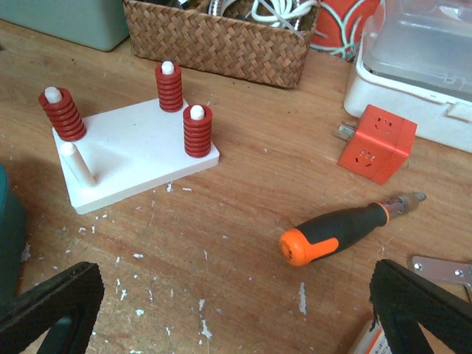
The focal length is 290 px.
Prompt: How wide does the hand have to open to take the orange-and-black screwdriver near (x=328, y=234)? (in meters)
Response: About 0.031 meters

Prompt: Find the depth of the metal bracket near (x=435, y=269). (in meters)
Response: About 0.276 meters

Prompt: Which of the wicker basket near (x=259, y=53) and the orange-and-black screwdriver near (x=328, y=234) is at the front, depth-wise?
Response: The orange-and-black screwdriver

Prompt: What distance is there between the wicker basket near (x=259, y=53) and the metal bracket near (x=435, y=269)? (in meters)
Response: About 0.319 meters

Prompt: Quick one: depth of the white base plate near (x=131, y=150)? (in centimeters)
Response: About 31.8 centimeters

